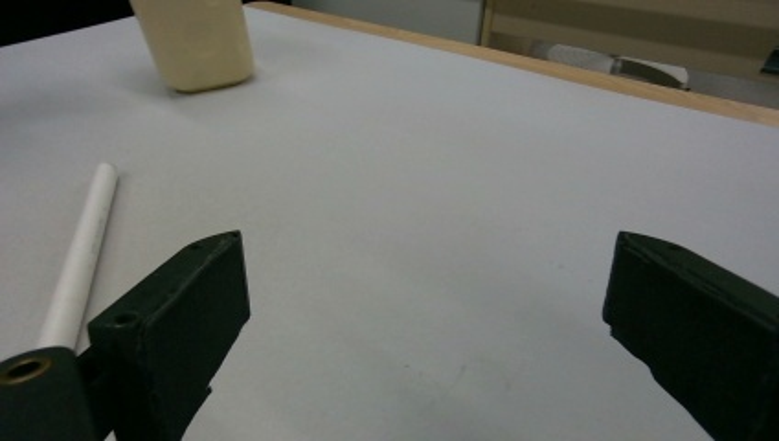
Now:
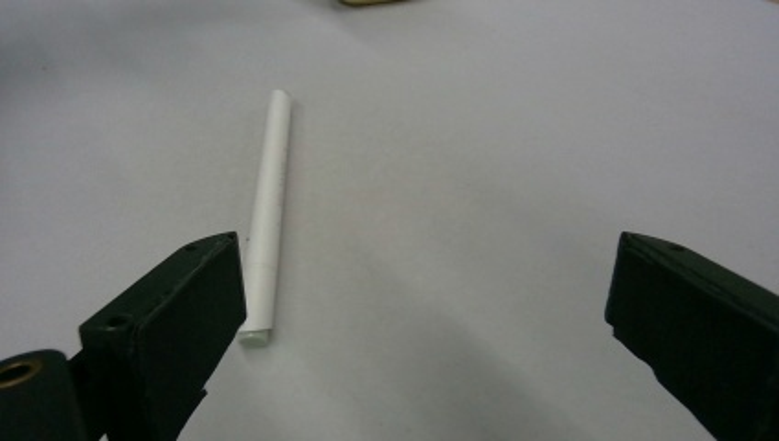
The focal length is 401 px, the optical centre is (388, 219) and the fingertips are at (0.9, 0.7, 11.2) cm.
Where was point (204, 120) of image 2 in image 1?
[29, 197]
